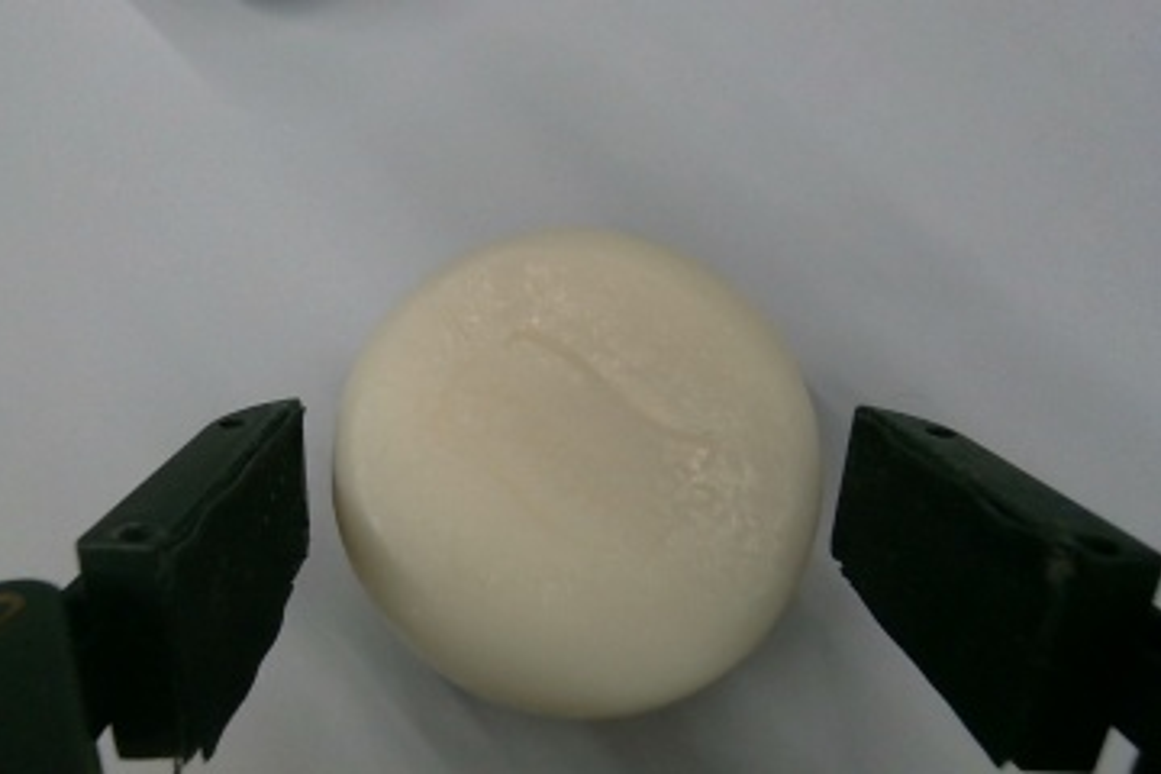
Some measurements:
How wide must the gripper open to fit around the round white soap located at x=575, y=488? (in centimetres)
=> around 6.2 cm
